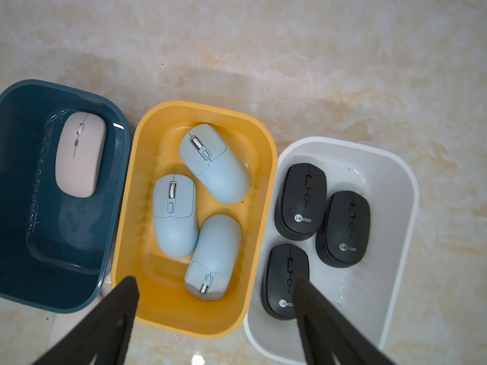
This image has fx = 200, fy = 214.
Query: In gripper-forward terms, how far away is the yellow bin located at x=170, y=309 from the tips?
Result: 99 mm
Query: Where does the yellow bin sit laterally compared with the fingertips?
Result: Left by 60 mm
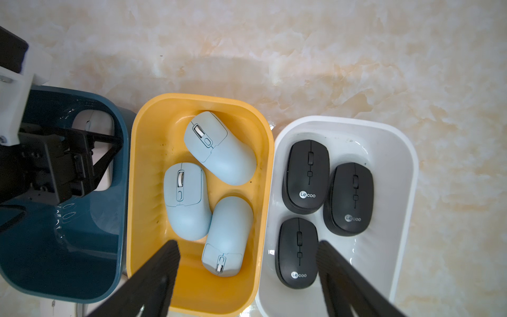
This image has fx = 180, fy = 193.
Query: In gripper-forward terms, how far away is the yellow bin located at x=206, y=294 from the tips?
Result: 69 mm
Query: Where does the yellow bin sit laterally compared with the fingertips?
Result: Left by 56 mm
